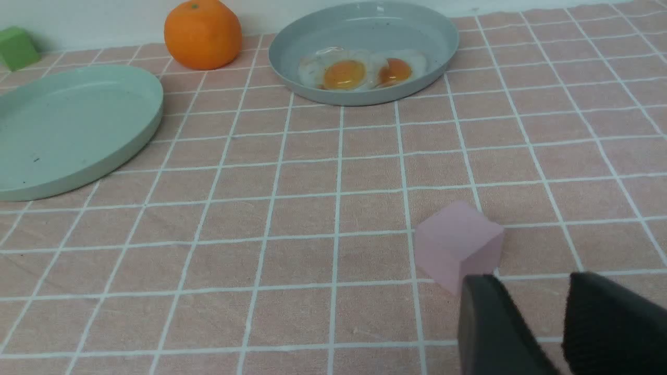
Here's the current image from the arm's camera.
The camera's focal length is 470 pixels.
Tell me the distance between the pink cube @ (459, 238) and the plate @ (376, 26).
A. 14 inches
B. 27 inches
A
Give me the depth of the green block @ (19, 55).
A. 12 inches
B. 21 inches
C. 7 inches
B
In the real world, how wide is the pink cube @ (459, 238)?
A. 2 inches
B. 6 inches
C. 3 inches
A
Is the pink cube @ (459, 238) nearer to the camera than the plate @ (376, 26), or the other way round?
A. the plate
B. the pink cube
B
